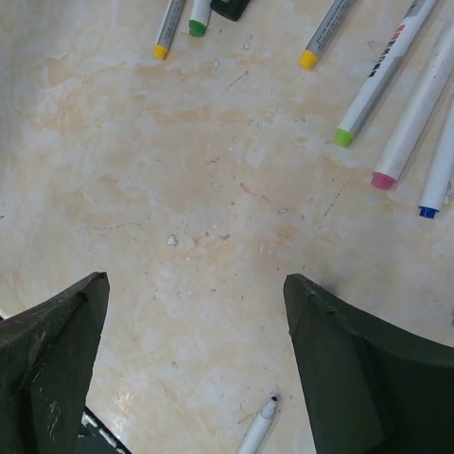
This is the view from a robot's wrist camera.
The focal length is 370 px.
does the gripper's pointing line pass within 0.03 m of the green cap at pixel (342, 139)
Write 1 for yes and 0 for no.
0
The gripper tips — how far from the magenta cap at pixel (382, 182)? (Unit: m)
0.119
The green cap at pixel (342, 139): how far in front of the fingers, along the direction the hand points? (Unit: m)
0.094
